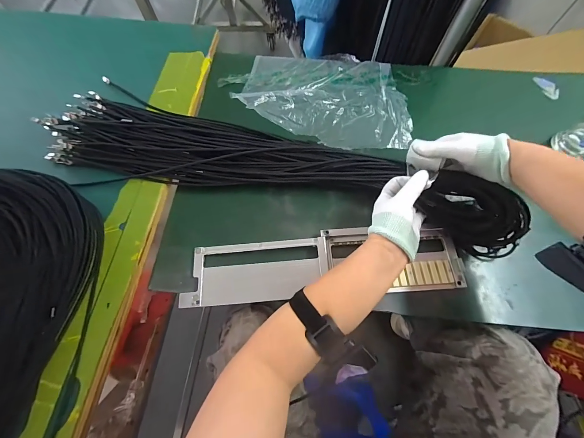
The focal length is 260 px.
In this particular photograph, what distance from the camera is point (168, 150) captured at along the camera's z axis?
44.3cm

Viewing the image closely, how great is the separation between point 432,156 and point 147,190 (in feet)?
1.470

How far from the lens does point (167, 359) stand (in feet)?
2.287

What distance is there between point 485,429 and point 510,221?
0.884 ft

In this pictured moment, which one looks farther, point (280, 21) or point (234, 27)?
point (234, 27)

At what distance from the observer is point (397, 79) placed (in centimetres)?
53.7

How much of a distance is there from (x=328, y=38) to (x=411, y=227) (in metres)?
0.753

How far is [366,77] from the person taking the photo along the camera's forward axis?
0.535m

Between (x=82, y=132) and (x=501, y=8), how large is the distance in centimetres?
234.8

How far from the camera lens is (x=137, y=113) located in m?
0.469

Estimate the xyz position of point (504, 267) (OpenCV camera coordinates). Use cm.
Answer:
(32.0, 7.4, 39.5)

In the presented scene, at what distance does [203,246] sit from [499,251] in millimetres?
456

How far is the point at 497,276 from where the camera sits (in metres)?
0.397

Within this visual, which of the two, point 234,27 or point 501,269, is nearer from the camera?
point 501,269

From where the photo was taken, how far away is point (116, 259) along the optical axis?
0.387m

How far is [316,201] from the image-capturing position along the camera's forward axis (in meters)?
0.438

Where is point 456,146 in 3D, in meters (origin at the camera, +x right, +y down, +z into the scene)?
(0.228, -0.100, 0.361)

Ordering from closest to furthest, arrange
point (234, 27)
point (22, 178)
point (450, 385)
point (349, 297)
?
point (349, 297), point (22, 178), point (450, 385), point (234, 27)

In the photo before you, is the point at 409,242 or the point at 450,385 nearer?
the point at 409,242

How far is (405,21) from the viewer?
21.85 inches

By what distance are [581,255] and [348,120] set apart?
37.3 cm

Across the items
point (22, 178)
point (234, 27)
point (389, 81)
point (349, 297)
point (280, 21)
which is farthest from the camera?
point (234, 27)

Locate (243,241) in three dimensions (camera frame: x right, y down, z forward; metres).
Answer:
(-0.081, 0.038, 0.431)
